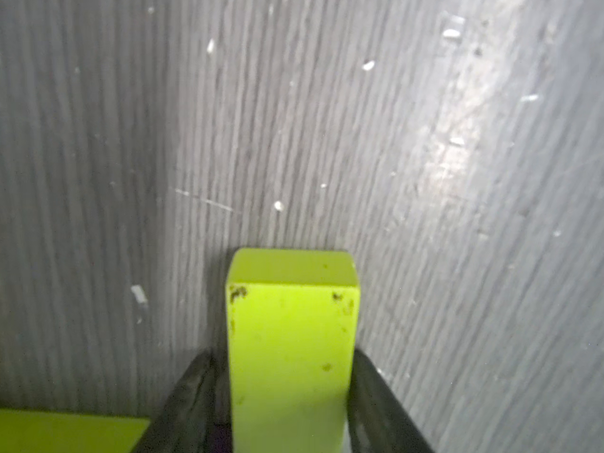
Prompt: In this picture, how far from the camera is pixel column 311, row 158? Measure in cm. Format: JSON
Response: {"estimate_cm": 7.4}

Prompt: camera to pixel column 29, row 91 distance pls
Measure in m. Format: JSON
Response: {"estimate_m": 0.065}

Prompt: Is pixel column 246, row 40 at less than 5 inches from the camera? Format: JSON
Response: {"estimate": true}

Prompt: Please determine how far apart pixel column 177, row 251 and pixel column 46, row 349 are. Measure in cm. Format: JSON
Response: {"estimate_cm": 5.5}

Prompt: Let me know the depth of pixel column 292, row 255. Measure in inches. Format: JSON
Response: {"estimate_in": 3.1}

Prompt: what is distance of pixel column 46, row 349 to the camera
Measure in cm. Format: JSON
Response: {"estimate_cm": 9.5}

